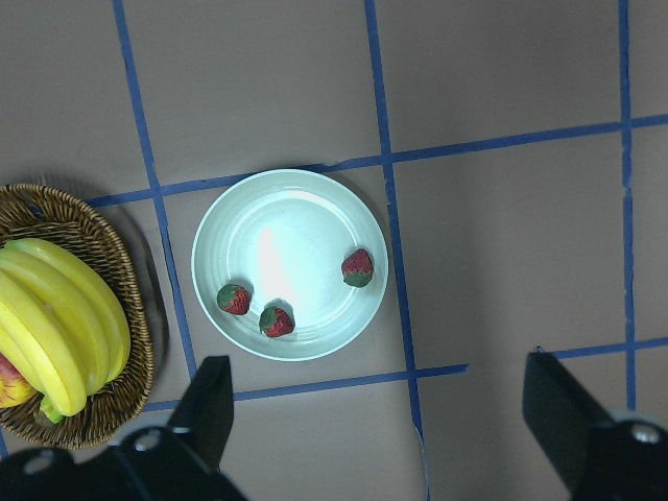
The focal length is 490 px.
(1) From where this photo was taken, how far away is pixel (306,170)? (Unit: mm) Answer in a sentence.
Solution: Its depth is about 468 millimeters.
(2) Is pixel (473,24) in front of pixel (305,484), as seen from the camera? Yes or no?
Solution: Yes
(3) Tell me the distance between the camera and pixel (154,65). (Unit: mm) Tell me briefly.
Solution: 474 millimeters or so.
